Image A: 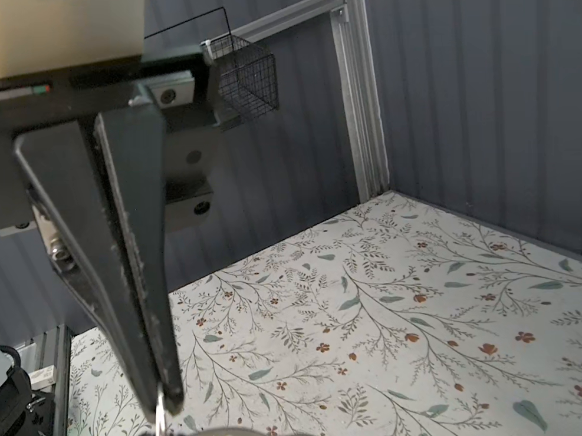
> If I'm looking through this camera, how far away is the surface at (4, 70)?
10.0 cm
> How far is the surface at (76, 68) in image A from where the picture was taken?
11.2 cm
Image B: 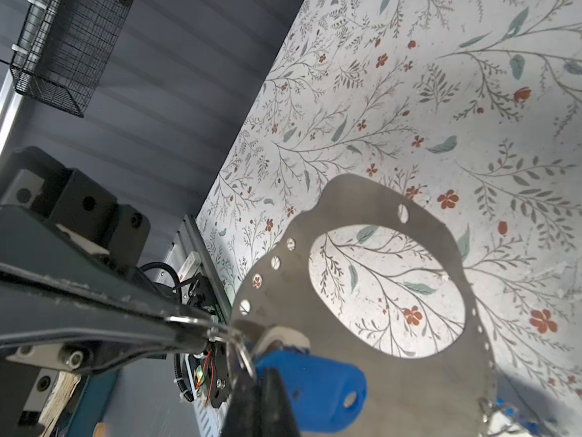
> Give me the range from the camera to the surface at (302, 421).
10.9 cm
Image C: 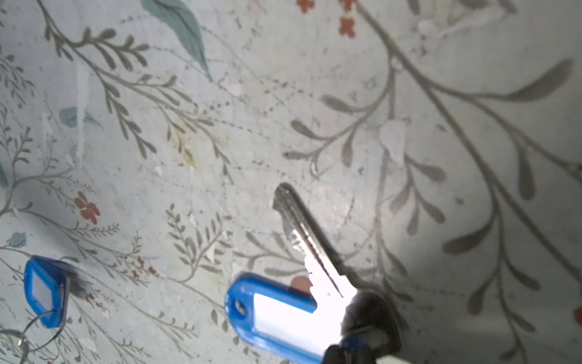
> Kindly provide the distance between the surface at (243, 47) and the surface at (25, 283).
19.6 cm
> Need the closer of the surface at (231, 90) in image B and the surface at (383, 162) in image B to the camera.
The surface at (383, 162) in image B
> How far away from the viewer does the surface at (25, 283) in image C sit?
21.2 cm
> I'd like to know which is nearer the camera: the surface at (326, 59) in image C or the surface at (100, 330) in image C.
The surface at (326, 59) in image C
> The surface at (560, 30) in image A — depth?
59.0 cm
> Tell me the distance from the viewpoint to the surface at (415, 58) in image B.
37.5 cm
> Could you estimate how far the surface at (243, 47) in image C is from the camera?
8.6 cm
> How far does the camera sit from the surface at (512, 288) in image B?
25.4 cm
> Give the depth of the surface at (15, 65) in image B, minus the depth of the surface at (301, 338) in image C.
38.0 cm
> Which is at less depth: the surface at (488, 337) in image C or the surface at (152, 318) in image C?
The surface at (488, 337) in image C
